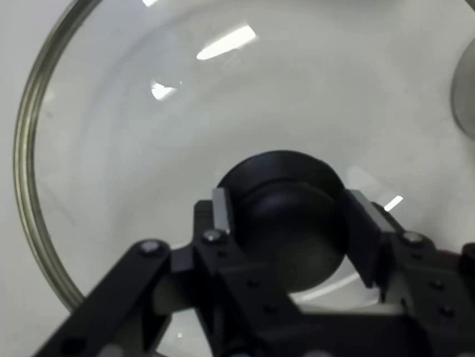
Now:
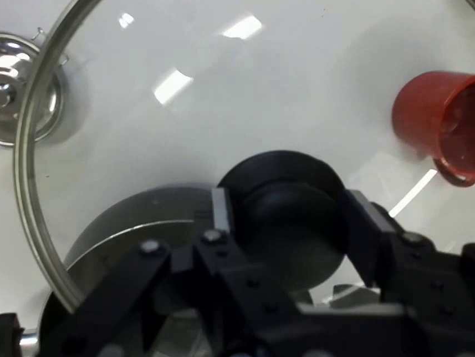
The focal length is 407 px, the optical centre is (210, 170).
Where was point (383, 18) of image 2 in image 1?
[371, 177]
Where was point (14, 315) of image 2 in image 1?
out of view
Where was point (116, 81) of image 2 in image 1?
[2, 222]
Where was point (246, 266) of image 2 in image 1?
on the gripper
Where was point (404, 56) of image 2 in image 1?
hidden
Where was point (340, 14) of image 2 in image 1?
hidden
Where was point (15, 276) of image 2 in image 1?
out of view
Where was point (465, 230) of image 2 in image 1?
out of view
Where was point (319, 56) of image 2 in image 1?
hidden
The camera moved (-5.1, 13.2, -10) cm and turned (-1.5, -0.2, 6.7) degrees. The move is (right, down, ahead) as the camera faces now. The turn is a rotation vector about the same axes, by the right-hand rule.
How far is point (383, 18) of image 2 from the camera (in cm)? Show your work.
Match in image 1: (371, 177)
Lens distortion: small
Corrected for the turn = (371, 177) rotated by (1.5, 0.2, -6.7) degrees = (372, 147)
Parallax in y = 147 − 18 = 129 px
Pixels from centre = 147 − 170 = -23 px
Depth = (focal length × move down − pixels from centre × move ahead) ÷ parallax = (407 × 13.2 − (-23) × (-10)) ÷ 129 = (5372.4 − 230) ÷ 129 = 5142.4 ÷ 129 = 39.9 cm
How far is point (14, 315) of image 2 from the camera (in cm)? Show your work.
Match in image 1: out of view, so can't triangulate
Estimated depth ≈ 35.5 cm
